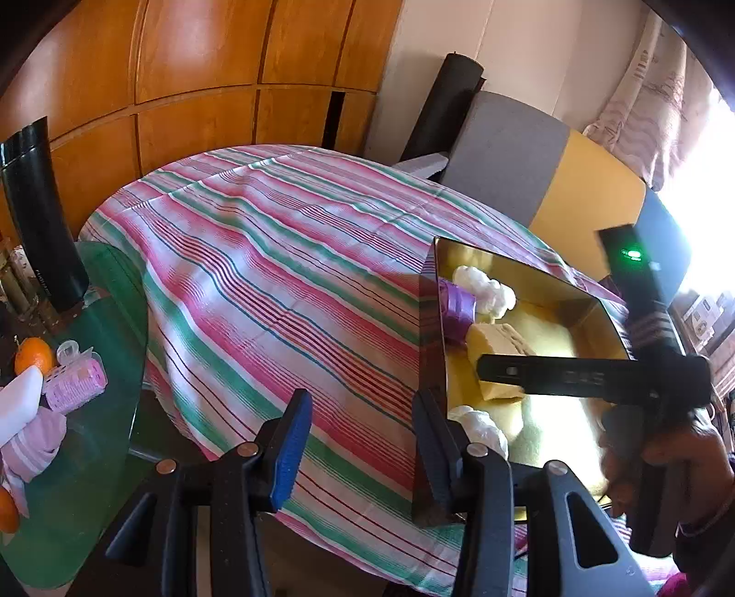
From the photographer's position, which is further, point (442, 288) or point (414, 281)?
point (414, 281)

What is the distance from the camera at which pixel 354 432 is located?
18.5 cm

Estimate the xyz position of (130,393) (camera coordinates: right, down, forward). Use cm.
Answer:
(-18.9, 5.9, 16.8)

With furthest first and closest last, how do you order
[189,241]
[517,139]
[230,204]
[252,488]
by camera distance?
[517,139] > [230,204] > [189,241] > [252,488]

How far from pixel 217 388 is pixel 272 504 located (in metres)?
0.15

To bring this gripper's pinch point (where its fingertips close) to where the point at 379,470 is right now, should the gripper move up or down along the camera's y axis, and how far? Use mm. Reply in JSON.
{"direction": "down", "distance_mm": 66}

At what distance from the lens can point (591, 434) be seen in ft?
0.69

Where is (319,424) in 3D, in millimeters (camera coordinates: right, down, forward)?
(-29, 71, 184)

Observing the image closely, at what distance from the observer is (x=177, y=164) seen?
0.46 m

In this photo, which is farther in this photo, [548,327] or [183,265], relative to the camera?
[548,327]

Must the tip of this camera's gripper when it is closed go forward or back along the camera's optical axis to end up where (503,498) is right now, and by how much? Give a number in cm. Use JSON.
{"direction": "back", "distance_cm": 7.7}

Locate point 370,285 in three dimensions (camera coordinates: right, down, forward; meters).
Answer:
(0.009, -0.037, 0.296)

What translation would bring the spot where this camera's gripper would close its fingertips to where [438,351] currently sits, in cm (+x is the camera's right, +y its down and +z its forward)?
(5.3, -1.3, 6.0)

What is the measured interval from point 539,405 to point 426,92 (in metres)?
1.38

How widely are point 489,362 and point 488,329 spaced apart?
0.06 m

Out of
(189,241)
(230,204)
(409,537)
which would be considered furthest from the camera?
(230,204)

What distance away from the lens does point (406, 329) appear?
0.26m

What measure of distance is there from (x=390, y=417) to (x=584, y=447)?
21.5 centimetres

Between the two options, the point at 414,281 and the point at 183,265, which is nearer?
the point at 183,265

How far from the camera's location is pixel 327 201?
1.341ft

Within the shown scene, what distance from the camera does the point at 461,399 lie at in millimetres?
218

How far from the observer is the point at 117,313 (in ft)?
0.69

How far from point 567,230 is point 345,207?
86.8cm

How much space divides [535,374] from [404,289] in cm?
18.5

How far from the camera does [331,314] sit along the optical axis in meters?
0.26

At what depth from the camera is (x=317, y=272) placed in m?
0.29

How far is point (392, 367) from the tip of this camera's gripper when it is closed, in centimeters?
10.3
